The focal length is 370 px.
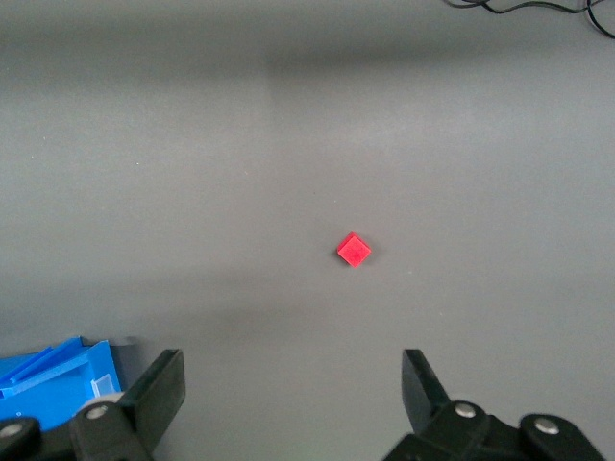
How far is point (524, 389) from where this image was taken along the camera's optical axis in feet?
2.001

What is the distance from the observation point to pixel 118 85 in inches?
21.81

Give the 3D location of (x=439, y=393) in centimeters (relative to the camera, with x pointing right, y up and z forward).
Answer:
(4.0, -5.0, 11.5)

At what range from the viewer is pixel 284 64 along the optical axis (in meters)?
0.544

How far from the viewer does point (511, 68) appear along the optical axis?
536 mm

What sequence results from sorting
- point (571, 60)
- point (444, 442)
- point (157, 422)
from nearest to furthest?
point (444, 442), point (157, 422), point (571, 60)

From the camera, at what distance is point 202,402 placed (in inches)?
24.76

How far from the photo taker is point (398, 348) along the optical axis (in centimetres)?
60.5

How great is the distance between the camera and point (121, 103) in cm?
55.8

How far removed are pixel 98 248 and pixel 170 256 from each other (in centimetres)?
11.8

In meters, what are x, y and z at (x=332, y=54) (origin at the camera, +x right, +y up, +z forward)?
(0.032, 0.259, 0.540)

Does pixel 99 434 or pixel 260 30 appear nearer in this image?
pixel 99 434

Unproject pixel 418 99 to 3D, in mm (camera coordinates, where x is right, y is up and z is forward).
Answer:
(160, 196, 546)

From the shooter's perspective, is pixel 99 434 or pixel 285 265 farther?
pixel 285 265

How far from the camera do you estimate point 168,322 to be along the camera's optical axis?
608 millimetres

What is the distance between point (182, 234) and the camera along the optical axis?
585 mm

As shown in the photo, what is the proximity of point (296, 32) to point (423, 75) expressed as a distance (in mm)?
195

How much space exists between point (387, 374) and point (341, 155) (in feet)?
1.193

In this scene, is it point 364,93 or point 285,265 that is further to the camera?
point 285,265

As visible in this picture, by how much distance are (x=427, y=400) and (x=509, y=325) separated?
567 millimetres

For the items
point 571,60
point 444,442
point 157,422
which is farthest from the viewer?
point 571,60

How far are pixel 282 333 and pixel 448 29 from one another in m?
0.525

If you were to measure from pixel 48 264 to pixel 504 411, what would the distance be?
2.597 ft
